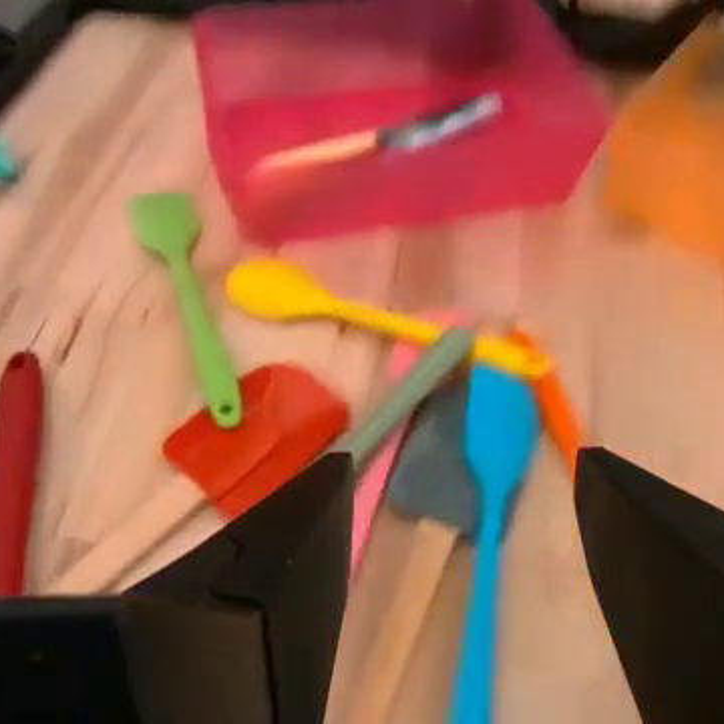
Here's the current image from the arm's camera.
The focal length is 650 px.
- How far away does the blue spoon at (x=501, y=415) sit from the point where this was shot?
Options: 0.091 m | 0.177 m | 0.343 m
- 0.343 m
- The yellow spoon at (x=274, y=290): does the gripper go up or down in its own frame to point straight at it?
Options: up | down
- down
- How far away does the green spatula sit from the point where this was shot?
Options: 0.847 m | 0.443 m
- 0.443 m
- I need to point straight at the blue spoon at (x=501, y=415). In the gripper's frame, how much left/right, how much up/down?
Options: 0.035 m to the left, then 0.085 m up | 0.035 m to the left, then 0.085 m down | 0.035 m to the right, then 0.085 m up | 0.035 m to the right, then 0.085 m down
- 0.035 m to the right, then 0.085 m down
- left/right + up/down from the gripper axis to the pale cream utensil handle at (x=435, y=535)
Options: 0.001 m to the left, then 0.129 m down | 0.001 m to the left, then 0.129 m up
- 0.001 m to the left, then 0.129 m down
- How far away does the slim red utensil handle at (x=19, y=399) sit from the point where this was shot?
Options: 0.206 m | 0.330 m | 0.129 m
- 0.330 m
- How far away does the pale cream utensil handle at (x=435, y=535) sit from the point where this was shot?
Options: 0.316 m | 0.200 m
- 0.316 m
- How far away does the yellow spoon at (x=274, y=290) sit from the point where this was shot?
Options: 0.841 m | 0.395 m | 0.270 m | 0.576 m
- 0.395 m
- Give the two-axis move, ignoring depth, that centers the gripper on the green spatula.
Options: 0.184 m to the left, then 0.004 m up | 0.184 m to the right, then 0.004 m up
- 0.184 m to the left, then 0.004 m up
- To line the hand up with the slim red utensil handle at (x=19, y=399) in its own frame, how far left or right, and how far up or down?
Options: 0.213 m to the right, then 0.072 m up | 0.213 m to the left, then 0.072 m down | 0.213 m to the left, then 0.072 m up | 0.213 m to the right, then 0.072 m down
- 0.213 m to the left, then 0.072 m down
